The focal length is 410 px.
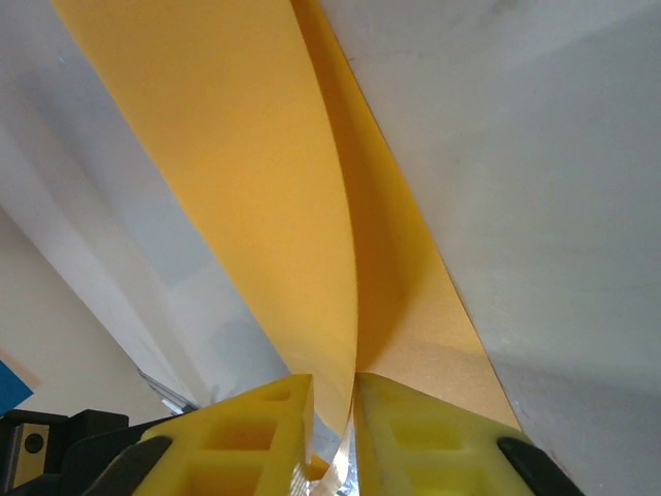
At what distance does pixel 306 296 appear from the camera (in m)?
0.13

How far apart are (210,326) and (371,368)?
0.14m

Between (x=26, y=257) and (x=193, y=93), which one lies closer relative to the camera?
(x=193, y=93)

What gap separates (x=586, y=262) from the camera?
0.221ft

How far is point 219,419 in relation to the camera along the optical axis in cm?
7.0

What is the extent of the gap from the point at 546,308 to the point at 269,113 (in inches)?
2.82

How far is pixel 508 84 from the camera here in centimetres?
5.9

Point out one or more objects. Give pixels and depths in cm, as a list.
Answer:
- table [516, 155]: 6.4 cm
- sheet [258, 186]: 11.3 cm

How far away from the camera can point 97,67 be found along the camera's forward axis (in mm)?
136

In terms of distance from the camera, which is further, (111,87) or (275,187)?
(111,87)

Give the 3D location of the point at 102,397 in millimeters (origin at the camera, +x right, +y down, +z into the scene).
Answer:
(-372, 246, 663)

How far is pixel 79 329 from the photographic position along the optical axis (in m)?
0.65

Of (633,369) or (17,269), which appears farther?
(17,269)

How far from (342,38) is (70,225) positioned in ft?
1.11

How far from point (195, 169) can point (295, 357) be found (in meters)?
0.09

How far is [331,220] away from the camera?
101 mm

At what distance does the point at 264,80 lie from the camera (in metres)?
0.09

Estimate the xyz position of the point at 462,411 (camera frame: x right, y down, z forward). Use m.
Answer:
(0.024, 0.029, 0.071)
